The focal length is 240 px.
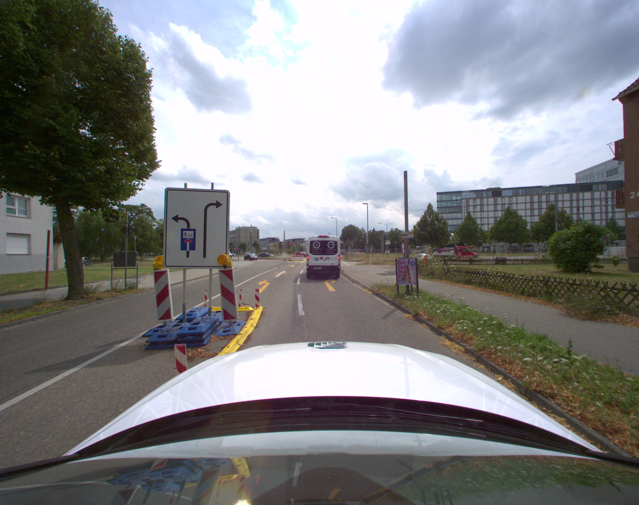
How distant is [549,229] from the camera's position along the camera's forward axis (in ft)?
201

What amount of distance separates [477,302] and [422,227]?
64.7 m

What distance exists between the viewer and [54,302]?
24.8 ft

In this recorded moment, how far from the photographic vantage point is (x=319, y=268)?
1311 centimetres

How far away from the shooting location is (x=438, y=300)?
6466mm

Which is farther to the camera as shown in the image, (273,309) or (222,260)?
(273,309)

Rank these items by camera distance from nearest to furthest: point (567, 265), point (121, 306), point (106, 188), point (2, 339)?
point (2, 339)
point (121, 306)
point (106, 188)
point (567, 265)

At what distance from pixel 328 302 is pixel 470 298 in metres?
4.22

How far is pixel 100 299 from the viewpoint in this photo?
838 cm

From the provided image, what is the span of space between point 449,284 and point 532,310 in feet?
13.8

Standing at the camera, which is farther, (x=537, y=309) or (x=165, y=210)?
(x=537, y=309)

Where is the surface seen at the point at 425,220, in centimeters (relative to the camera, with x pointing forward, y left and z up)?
(6656, -2833, 849)

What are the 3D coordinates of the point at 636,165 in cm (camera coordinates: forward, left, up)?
(1220, -1594, 433)

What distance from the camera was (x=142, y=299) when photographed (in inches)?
351

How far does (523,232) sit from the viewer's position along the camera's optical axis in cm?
6073

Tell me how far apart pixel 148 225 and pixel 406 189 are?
60.9m

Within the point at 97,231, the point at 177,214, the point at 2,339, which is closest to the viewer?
the point at 177,214

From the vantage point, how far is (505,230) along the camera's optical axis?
63.1m

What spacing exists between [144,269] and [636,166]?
32762 millimetres

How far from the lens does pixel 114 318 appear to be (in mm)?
6107

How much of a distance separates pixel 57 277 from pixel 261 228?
17.5 m

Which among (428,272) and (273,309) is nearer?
(273,309)

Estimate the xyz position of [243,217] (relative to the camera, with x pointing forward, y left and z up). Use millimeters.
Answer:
(5127, 1719, 717)
